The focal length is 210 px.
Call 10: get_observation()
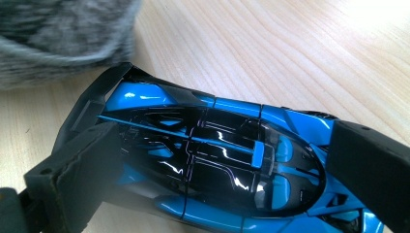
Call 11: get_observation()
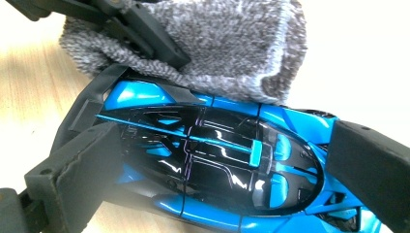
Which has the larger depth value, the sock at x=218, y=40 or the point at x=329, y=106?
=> The point at x=329, y=106 sits farther back.
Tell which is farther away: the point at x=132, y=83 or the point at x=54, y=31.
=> The point at x=54, y=31, I'd say.
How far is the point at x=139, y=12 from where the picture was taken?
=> Estimated at 0.097 m.
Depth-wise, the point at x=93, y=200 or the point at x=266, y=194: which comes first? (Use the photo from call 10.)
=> That would be the point at x=93, y=200.
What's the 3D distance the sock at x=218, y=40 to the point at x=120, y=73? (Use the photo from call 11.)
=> About 0.054 m apart.
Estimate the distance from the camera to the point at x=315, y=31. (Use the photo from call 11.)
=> It's 0.167 m away.
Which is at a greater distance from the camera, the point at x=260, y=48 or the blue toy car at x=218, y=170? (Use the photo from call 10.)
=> The point at x=260, y=48 is further.
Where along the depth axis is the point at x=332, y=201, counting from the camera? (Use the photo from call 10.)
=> Maybe 0.087 m.
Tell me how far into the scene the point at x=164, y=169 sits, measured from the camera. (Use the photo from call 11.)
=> The camera is 0.089 m from the point at x=164, y=169.
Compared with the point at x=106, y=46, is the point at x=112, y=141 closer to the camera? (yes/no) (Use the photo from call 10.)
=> Yes.
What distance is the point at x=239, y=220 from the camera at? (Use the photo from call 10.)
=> Roughly 0.084 m.
